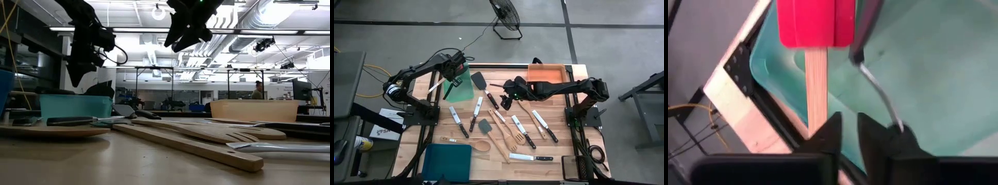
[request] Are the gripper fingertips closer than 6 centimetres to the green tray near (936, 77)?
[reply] No.
